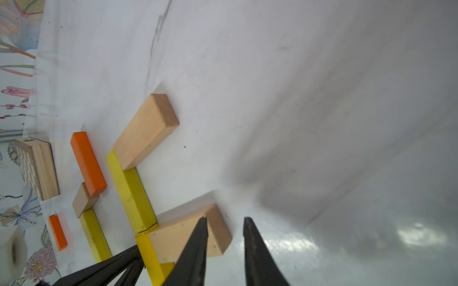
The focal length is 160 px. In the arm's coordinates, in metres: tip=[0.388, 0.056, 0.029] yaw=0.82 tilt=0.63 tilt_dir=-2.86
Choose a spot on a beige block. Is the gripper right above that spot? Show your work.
Beige block: pixel (169, 237)
Spot straight below the gripper: (238, 213)
Gap right in the picture ≈ -0.056 m
Gap up in the picture ≈ -0.033 m
Picture right, in the arm's axes = (cos(yaw), sin(yaw)) = (cos(0.82), sin(0.82)) = (0.682, 0.731)
Picture up, in the arm's axes = (-sin(yaw), cos(yaw)) = (-0.731, 0.682)
Move = gap right × picture right + gap up × picture up = -0.056 × (0.682, 0.731) + (-0.033) × (-0.731, 0.682) = (-0.014, -0.063) m
Target = tip + move = (0.388, 0.056) + (-0.014, -0.063) = (0.374, -0.007) m
Distance to move = √((-0.014)² + (-0.063)²) = 0.065 m
Lined up (within 0.02 m)? 0.065 ≥ 0.02, so no
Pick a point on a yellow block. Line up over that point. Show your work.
Yellow block: pixel (127, 183)
Spot straight below the gripper: (238, 213)
Gap right in the picture ≈ -0.118 m
Gap up in the picture ≈ -0.003 m
Picture right, in the arm's axes = (cos(yaw), sin(yaw)) = (cos(0.82), sin(0.82)) = (0.682, 0.731)
Picture up, in the arm's axes = (-sin(yaw), cos(yaw)) = (-0.731, 0.682)
Move = gap right × picture right + gap up × picture up = -0.118 × (0.682, 0.731) + (-0.003) × (-0.731, 0.682) = (-0.078, -0.088) m
Target = tip + move = (0.388, 0.056) + (-0.078, -0.088) = (0.310, -0.032) m
Distance to move = √((-0.078)² + (-0.088)²) = 0.118 m
Lined up before the move (within 0.02 m)? 0.118 ≥ 0.02, so no
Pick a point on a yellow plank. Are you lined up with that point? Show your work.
Yellow plank: pixel (158, 270)
Spot straight below the gripper: (238, 213)
Gap right in the picture ≈ -0.078 m
Gap up in the picture ≈ -0.077 m
Picture right, in the arm's axes = (cos(yaw), sin(yaw)) = (cos(0.82), sin(0.82)) = (0.682, 0.731)
Picture up, in the arm's axes = (-sin(yaw), cos(yaw)) = (-0.731, 0.682)
Move = gap right × picture right + gap up × picture up = -0.078 × (0.682, 0.731) + (-0.077) × (-0.731, 0.682) = (0.003, -0.110) m
Target = tip + move = (0.388, 0.056) + (0.003, -0.110) = (0.391, -0.054) m
Distance to move = √(0.003² + (-0.110)²) = 0.110 m
Lined up (within 0.02 m)? 0.110 ≥ 0.02, so no
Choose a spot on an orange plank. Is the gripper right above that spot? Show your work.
Orange plank: pixel (83, 151)
Spot straight below the gripper: (238, 213)
Gap right in the picture ≈ -0.237 m
Gap up in the picture ≈ 0.011 m
Picture right, in the arm's axes = (cos(yaw), sin(yaw)) = (cos(0.82), sin(0.82)) = (0.682, 0.731)
Picture up, in the arm's axes = (-sin(yaw), cos(yaw)) = (-0.731, 0.682)
Move = gap right × picture right + gap up × picture up = -0.237 × (0.682, 0.731) + 0.011 × (-0.731, 0.682) = (-0.170, -0.166) m
Target = tip + move = (0.388, 0.056) + (-0.170, -0.166) = (0.218, -0.110) m
Distance to move = √((-0.170)² + (-0.166)²) = 0.238 m
Lined up (within 0.02 m)? 0.238 ≥ 0.02, so no
